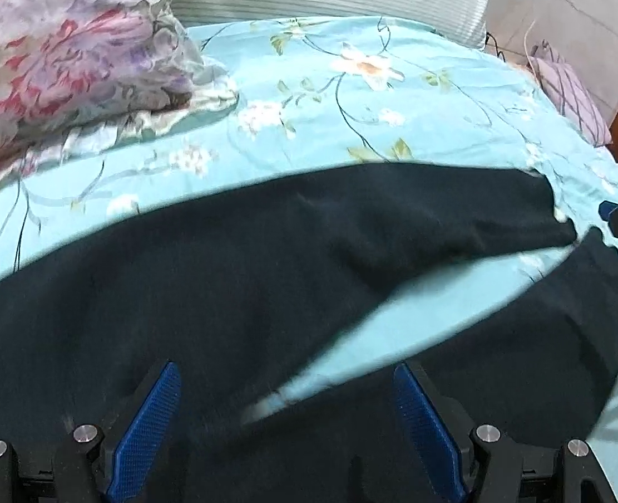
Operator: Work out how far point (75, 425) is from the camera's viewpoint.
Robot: The camera is 5.2 inches from point (75, 425).
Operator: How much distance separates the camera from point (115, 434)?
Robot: 2.6 inches from the camera.
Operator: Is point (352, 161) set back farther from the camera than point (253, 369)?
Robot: Yes
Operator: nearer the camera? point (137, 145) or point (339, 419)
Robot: Point (339, 419) is in front.
